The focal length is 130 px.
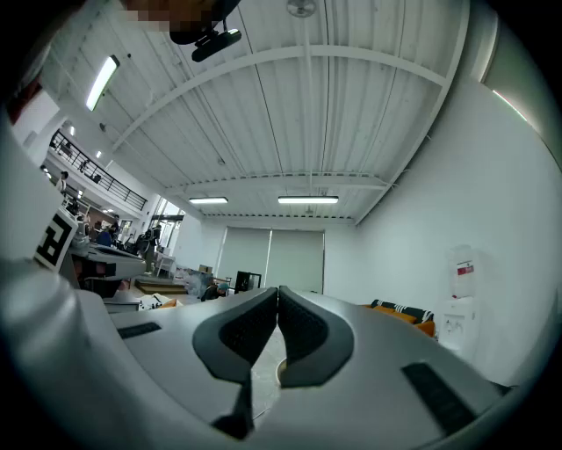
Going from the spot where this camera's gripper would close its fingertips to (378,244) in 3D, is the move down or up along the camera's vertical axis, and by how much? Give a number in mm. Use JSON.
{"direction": "down", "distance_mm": 432}

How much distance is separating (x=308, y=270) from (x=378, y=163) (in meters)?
3.222

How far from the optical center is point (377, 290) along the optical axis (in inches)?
90.31

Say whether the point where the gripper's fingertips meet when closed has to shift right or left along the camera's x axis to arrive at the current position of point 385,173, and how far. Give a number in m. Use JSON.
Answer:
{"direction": "right", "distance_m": 1.937}

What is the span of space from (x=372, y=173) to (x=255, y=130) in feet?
7.007

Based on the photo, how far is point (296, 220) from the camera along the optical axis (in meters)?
4.177

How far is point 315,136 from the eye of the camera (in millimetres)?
1631

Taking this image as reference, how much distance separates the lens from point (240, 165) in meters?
2.330

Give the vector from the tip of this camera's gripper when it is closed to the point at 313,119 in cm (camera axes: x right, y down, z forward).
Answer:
(42.9, -136.8, 129.3)

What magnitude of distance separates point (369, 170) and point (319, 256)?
2731 millimetres

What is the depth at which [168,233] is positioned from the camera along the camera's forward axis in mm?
5466

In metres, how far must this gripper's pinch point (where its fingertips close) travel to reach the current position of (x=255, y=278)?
3.653

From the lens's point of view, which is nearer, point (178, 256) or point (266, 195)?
point (266, 195)

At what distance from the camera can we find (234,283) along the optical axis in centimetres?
398.7

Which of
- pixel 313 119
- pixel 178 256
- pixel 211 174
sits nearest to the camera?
pixel 313 119

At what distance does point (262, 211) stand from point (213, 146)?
243.0 cm

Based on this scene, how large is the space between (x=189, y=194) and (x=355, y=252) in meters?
5.131

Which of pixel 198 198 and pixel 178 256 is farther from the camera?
pixel 178 256

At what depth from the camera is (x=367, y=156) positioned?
1.763 m

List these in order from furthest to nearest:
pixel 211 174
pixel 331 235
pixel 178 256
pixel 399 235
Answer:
1. pixel 178 256
2. pixel 331 235
3. pixel 211 174
4. pixel 399 235

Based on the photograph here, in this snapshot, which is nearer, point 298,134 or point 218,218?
point 298,134

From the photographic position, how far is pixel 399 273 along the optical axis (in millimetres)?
1709

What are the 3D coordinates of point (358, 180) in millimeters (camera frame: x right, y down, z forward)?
(1438, -769, 2142)

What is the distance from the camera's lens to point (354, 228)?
3741 millimetres

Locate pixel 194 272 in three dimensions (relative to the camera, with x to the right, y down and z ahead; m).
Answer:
(-2.661, 1.538, 3.576)

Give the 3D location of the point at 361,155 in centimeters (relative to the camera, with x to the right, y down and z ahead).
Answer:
(128.9, -107.0, 176.2)

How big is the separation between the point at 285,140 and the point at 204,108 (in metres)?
1.235
